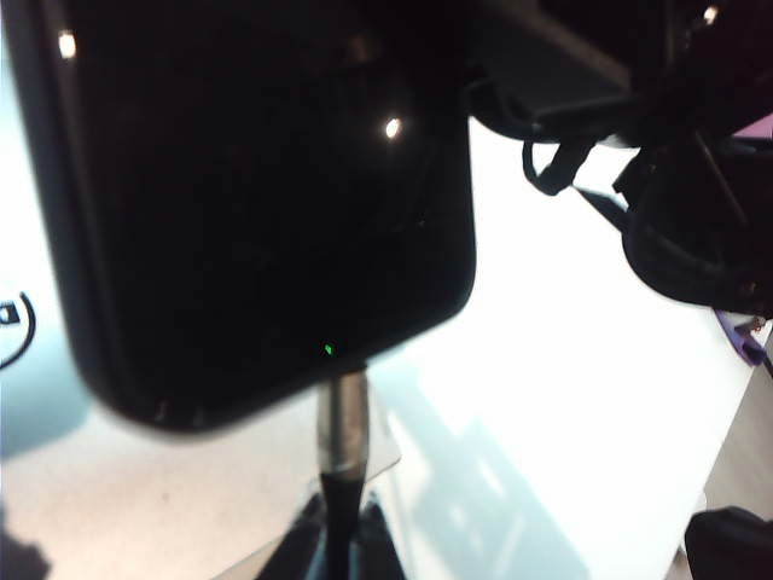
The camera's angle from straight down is 55 degrees.
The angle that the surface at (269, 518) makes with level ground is 0 degrees.
